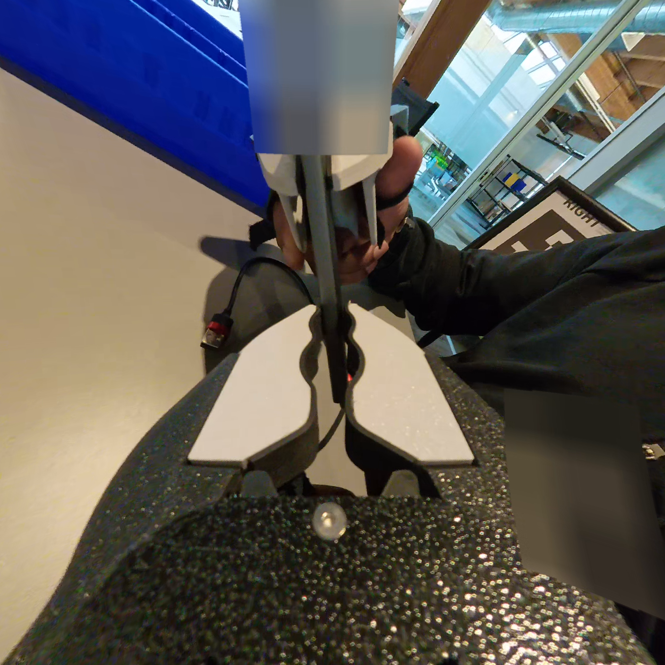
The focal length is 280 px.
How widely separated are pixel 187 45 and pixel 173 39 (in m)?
0.012

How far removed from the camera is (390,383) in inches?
3.33

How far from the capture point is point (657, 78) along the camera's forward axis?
11.039ft

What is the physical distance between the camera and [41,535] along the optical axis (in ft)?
0.349

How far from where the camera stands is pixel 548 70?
3539 millimetres

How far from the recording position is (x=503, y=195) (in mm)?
4681

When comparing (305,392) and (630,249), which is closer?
(305,392)

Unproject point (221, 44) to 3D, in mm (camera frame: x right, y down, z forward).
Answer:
(-151, -394, 382)

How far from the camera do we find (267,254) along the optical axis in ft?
0.967

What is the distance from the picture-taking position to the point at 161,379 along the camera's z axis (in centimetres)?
16.4

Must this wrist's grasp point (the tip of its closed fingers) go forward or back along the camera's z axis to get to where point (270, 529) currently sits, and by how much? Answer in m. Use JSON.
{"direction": "back", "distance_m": 0.095}

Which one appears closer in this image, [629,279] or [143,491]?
[143,491]

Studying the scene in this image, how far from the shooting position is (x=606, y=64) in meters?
3.509

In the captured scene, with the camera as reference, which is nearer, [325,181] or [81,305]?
[325,181]

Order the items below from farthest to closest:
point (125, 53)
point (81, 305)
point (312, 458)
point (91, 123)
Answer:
point (91, 123) → point (125, 53) → point (81, 305) → point (312, 458)

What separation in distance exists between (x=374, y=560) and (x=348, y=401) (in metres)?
0.037

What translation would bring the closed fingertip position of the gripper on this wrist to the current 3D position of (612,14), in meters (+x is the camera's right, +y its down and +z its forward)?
(1.989, -2.244, 1.835)

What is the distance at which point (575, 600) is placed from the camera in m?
0.043

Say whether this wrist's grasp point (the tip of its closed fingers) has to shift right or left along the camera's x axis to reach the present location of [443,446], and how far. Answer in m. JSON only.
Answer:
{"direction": "right", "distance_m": 0.027}

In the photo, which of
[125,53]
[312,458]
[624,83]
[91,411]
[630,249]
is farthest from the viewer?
[624,83]

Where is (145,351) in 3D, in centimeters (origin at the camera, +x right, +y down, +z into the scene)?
(-11.3, 1.1, 16.8)

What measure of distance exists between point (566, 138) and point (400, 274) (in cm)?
646.3

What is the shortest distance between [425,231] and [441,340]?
306 millimetres

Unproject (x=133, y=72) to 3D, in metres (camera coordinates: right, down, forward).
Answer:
(-0.183, -0.239, 0.256)

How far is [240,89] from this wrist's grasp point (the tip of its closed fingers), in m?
0.257

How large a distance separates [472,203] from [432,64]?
13.847ft

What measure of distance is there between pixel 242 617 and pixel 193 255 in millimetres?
247
